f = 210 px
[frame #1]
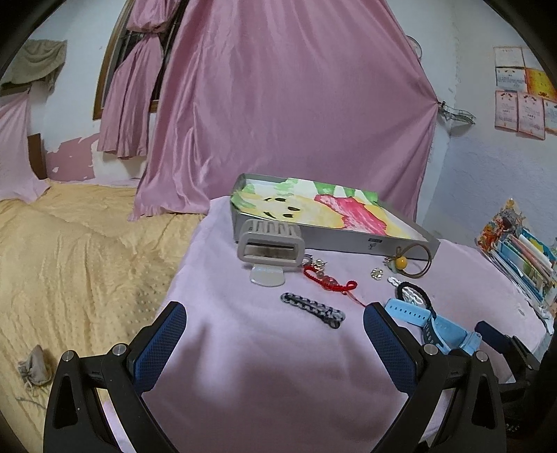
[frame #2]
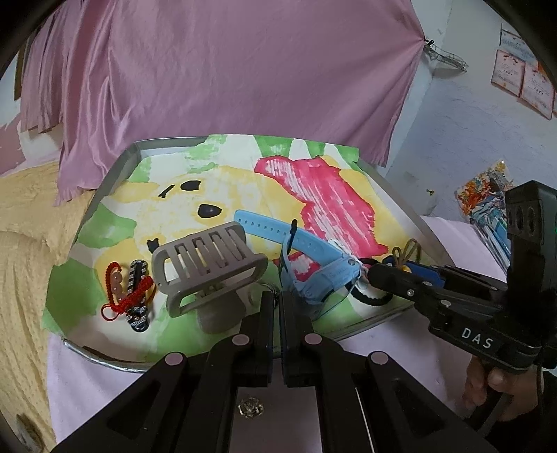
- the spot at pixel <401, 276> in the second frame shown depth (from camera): 0.131 m.
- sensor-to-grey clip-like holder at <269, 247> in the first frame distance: 0.203 m.
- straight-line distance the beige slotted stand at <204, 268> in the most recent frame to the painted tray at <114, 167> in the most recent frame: 0.178 m.
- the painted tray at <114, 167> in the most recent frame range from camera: 0.167 m.
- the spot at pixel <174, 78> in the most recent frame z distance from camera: 0.535 m.
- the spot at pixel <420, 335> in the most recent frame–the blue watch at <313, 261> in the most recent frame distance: 0.129 m.
